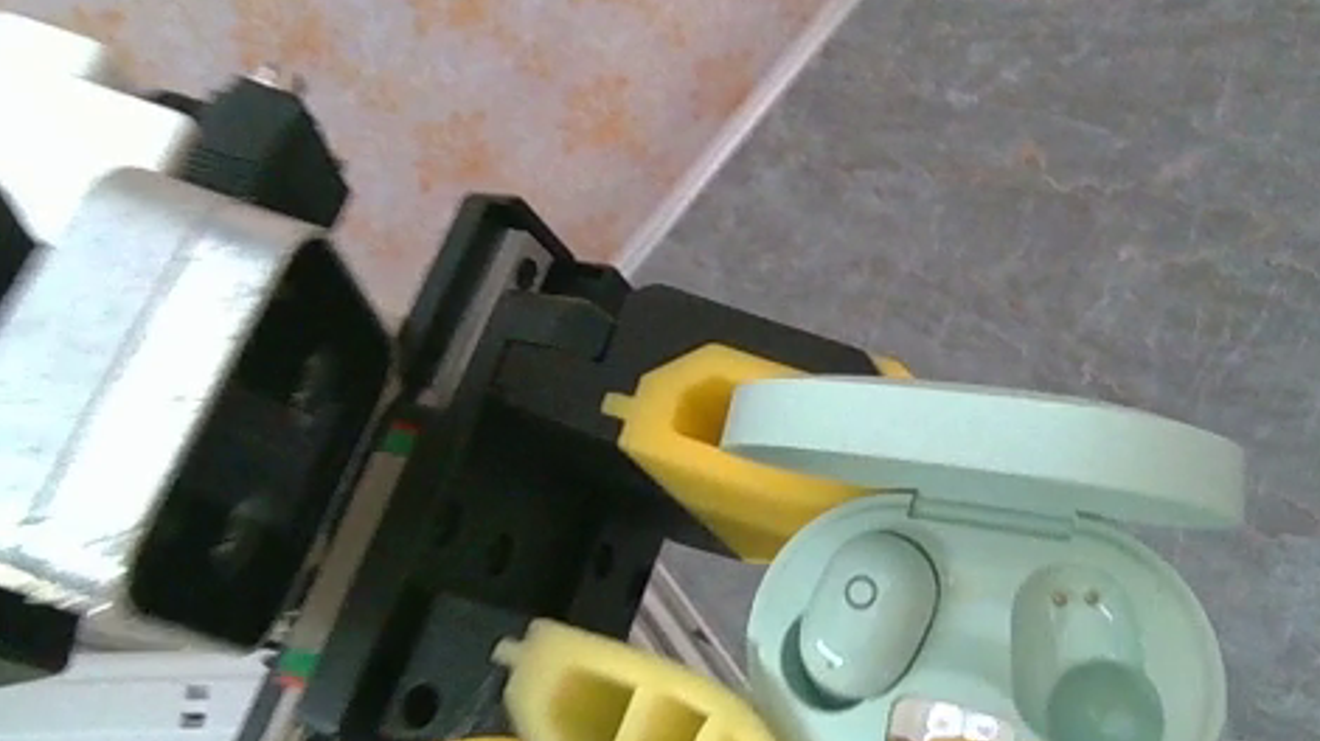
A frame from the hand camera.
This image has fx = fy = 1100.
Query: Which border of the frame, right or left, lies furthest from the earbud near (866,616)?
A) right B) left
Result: B
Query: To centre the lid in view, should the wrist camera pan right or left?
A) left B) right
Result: B
